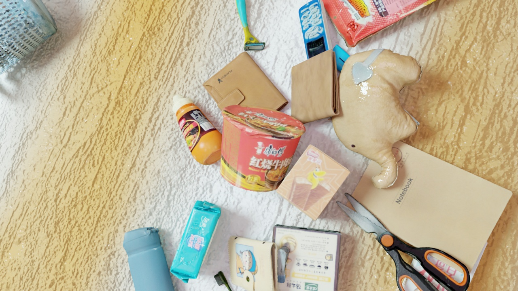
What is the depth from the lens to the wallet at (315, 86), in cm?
64.5
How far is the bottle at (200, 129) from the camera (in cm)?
68.2
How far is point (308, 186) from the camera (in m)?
0.576
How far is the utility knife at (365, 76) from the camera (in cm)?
65.9
